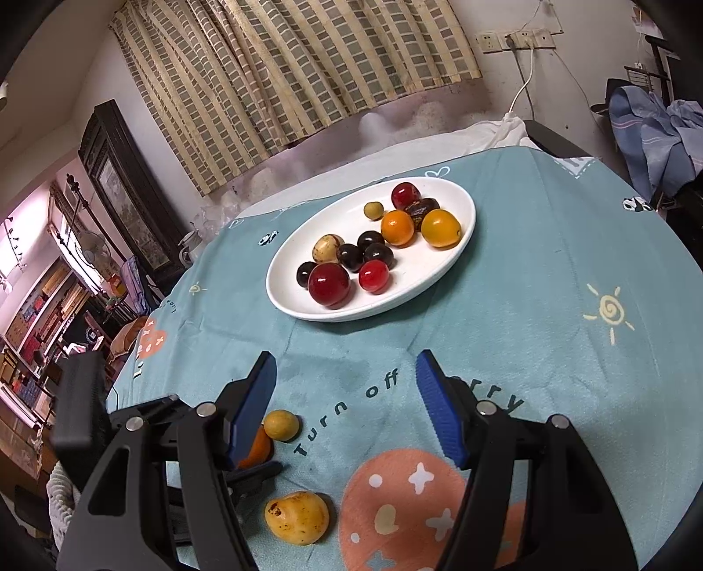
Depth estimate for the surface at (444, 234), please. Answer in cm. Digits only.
24.3
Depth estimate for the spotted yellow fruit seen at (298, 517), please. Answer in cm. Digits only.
11.1
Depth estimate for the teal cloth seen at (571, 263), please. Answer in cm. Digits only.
15.3
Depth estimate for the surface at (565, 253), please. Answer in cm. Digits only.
16.2
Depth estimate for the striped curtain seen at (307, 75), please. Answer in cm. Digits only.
75.9
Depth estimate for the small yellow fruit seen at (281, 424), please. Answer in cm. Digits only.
18.1
